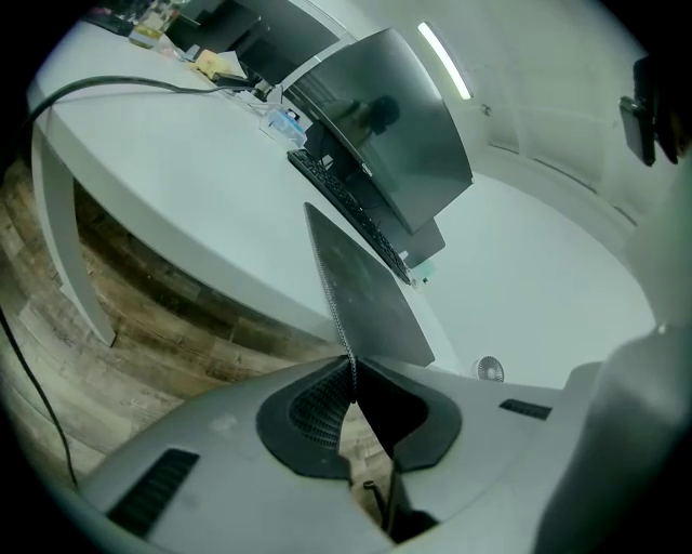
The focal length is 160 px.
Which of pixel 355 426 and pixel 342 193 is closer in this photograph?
pixel 342 193

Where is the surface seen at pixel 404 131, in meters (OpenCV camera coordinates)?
(0.161, -0.417, 0.366)

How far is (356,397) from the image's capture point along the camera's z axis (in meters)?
0.096

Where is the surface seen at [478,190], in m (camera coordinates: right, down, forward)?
(1.794, -1.184, 1.769)

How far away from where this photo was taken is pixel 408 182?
46.9cm

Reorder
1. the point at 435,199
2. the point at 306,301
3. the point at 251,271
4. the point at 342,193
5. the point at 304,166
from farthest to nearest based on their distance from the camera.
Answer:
the point at 435,199, the point at 342,193, the point at 304,166, the point at 306,301, the point at 251,271

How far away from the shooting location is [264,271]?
0.262 feet

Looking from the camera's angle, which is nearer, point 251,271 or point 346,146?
point 251,271

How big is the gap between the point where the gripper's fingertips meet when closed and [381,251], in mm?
302

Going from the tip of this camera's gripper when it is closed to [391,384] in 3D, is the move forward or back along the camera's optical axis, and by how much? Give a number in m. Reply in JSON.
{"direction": "back", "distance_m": 0.040}

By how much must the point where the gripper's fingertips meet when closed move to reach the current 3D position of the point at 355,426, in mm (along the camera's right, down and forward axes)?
(32, 916, 722)

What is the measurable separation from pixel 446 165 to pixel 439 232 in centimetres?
34.6

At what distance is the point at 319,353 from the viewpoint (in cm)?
101.9

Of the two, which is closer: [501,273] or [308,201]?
[308,201]

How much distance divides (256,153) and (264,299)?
19.3 centimetres

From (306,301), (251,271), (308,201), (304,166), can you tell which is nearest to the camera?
(251,271)

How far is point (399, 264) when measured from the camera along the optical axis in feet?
1.512

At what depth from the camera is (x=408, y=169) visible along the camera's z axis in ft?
1.450

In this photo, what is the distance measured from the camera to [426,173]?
0.459m

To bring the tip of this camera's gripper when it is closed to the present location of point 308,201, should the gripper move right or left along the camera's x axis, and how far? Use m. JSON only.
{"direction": "left", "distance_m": 0.063}

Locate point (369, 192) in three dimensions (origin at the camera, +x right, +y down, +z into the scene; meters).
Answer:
(0.074, -0.310, 0.561)

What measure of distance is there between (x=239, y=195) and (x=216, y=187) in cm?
3.3

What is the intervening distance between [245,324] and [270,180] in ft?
2.696

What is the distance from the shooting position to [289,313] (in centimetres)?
9.1

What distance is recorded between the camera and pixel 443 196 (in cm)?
52.2

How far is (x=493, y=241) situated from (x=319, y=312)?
1.998 meters

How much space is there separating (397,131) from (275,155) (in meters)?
0.372
